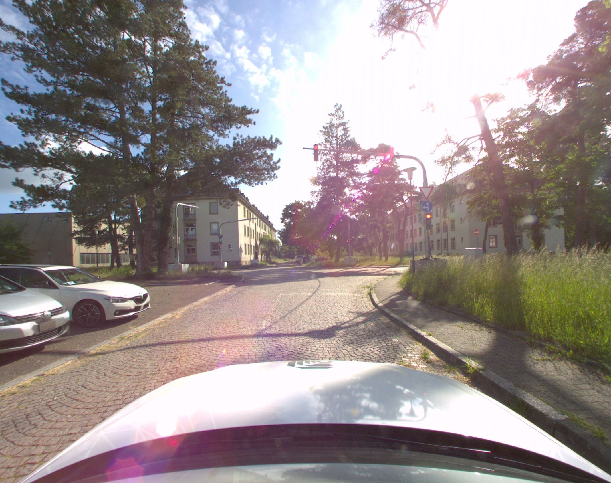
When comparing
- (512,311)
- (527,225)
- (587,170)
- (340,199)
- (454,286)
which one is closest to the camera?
(512,311)

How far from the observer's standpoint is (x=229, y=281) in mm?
17952

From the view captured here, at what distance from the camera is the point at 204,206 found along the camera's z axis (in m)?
47.9

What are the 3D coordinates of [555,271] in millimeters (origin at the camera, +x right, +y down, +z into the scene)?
(4486, 526, 4950)

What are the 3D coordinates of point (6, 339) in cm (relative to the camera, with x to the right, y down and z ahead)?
(-466, 151, 426)

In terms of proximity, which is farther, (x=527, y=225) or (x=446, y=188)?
(x=527, y=225)

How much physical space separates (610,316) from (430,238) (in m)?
64.5

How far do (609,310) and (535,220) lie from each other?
24760 mm

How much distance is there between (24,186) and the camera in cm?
1290

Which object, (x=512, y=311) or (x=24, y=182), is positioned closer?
(x=512, y=311)

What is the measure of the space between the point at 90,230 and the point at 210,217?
16.7 m

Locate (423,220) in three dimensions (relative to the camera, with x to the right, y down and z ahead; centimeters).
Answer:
(2830, -486, 6693)

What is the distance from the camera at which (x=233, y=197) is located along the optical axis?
21337 mm

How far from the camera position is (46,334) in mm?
4782

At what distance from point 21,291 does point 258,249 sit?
63.4m

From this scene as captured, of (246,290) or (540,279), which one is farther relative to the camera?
(246,290)

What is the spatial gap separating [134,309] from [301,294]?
5.88 meters

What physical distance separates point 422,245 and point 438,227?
372 inches

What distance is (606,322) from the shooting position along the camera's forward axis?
353 centimetres

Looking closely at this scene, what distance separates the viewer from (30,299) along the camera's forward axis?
479 cm

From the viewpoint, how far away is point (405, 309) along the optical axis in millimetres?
7208

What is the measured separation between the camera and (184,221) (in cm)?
4771

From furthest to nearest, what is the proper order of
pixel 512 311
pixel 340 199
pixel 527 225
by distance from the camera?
pixel 340 199
pixel 527 225
pixel 512 311
